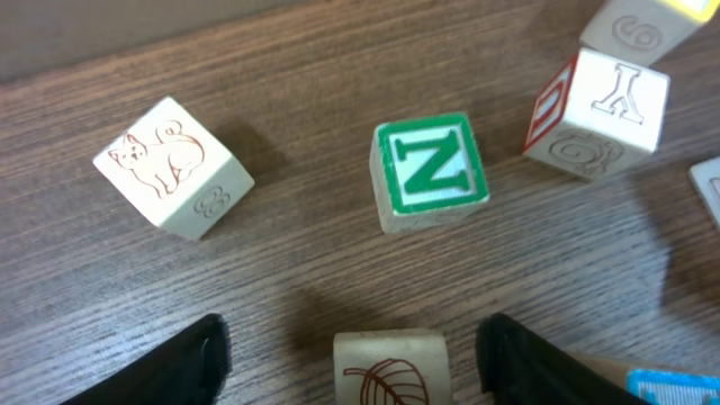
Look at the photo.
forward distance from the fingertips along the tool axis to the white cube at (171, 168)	32 millimeters
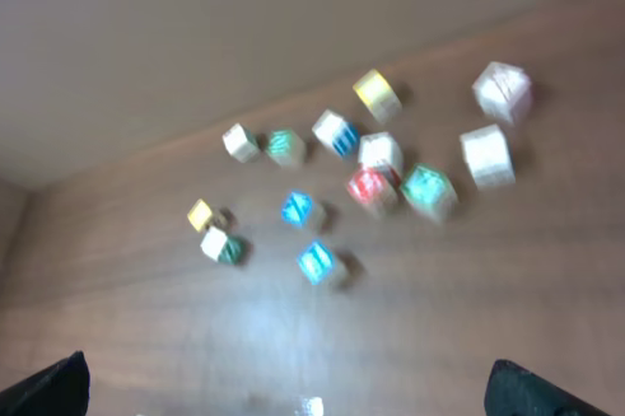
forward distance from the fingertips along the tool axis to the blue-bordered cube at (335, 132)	368 millimeters
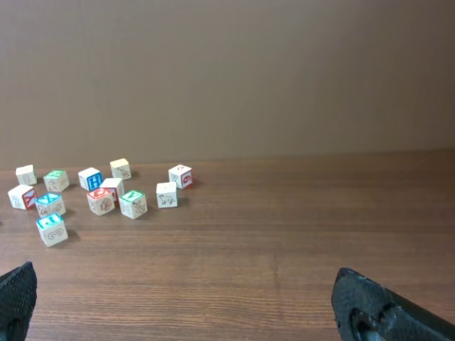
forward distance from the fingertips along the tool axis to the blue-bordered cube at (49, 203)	328 millimeters
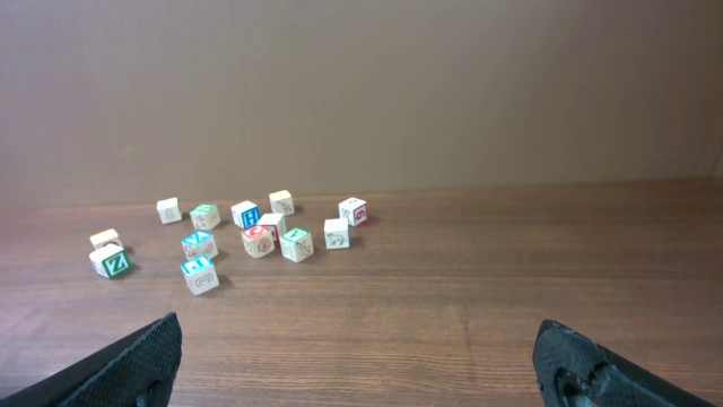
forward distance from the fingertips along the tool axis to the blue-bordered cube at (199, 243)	328 millimeters
